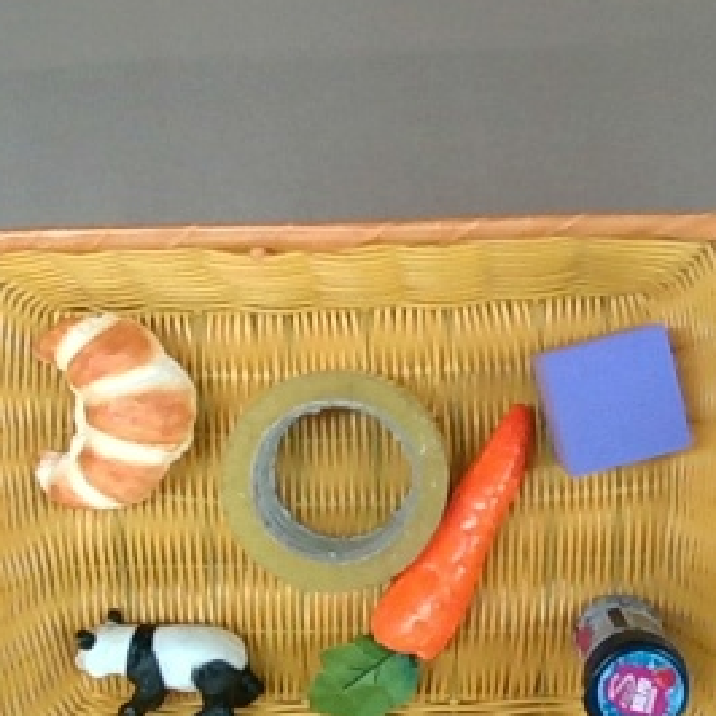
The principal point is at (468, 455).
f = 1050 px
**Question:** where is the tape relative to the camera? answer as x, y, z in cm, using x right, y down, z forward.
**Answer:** [-7.4, 5.3, 51.4]

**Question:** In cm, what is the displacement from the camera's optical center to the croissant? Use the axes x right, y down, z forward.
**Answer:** [-16.3, -3.1, 50.6]

